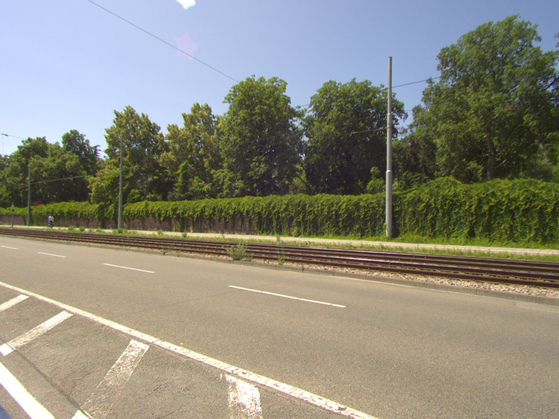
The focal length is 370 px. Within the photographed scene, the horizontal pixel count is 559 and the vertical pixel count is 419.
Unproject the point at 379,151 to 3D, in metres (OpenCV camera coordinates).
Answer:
(8.73, -4.97, 32.46)

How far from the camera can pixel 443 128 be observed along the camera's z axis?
22544mm

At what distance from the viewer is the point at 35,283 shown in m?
8.25

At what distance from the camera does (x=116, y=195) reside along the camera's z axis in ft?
139

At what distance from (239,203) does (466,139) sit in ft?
55.0

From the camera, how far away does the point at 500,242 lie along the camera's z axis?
18.0m

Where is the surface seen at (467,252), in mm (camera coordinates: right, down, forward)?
(7434, 1671, 14707)

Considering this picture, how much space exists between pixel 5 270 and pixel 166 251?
7621 millimetres

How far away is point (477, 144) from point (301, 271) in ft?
70.5

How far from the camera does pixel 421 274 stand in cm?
1007

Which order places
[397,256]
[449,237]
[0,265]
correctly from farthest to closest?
1. [449,237]
2. [397,256]
3. [0,265]

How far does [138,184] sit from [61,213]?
17.1 m

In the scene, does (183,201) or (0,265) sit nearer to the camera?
(0,265)

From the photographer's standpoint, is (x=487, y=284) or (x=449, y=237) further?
(x=449, y=237)

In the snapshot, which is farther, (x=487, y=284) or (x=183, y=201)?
(x=183, y=201)

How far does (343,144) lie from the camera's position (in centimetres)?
3358

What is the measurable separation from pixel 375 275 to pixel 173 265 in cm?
641

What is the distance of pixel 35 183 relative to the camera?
230 feet

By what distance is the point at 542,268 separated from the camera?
10.9 meters

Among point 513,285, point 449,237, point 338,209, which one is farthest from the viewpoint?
point 338,209

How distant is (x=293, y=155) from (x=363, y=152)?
821cm

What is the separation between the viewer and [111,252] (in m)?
16.7

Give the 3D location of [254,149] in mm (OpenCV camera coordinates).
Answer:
(-2550, -5893, 36769)
